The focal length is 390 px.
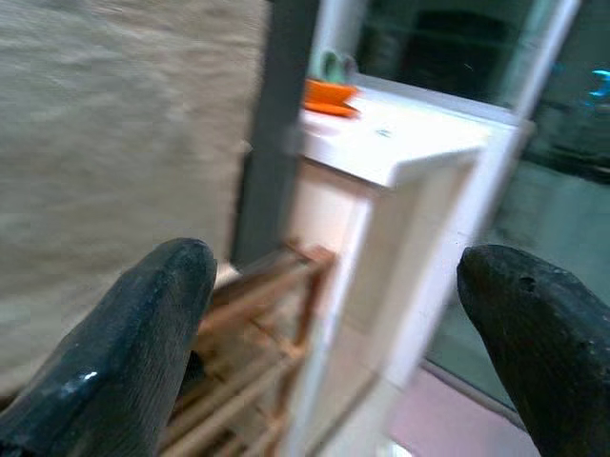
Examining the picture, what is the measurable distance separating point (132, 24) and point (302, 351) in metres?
0.551

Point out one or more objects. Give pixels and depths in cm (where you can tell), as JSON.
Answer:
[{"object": "white counter", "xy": [401, 138]}, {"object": "cloth", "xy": [123, 113], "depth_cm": 24.9}]

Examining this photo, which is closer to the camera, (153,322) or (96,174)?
(153,322)

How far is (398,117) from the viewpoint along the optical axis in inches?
39.11

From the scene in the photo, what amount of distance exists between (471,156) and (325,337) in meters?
0.525

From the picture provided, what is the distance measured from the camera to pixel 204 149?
12.47 inches

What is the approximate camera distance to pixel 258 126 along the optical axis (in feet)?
1.203

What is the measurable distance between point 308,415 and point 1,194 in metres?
0.700

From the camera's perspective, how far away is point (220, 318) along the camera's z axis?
1.324ft

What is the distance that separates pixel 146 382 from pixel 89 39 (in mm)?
223

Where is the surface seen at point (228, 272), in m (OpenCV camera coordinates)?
(-0.081, 0.052, 0.406)

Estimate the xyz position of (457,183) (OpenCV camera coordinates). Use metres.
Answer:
(0.381, -0.099, 0.957)

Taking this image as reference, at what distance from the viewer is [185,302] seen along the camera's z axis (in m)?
0.081

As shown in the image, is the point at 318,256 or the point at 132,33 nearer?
the point at 132,33

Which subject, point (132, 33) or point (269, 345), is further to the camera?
point (269, 345)

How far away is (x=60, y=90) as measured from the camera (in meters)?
0.215

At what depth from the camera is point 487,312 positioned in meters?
0.086

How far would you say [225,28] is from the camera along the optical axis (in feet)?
0.951
